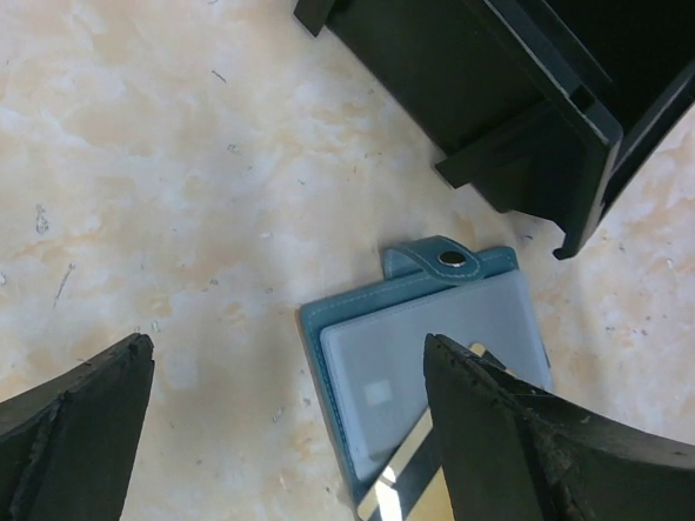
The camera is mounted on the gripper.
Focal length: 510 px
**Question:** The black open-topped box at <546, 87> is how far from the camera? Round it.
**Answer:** Its depth is about 6 inches.

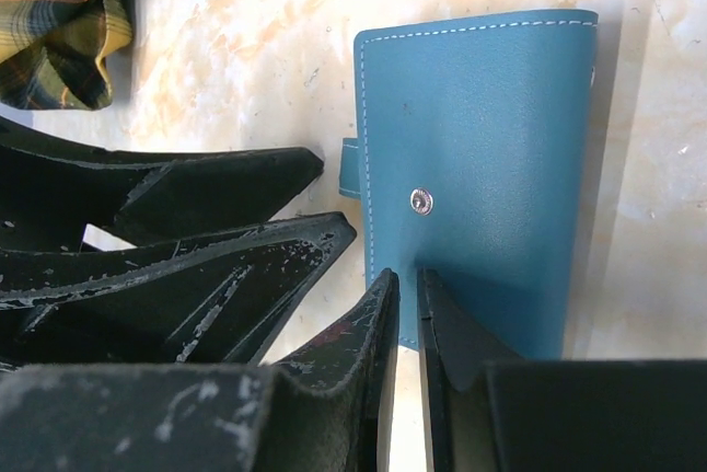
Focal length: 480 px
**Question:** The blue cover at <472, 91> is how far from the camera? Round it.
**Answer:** Its depth is about 5 inches.

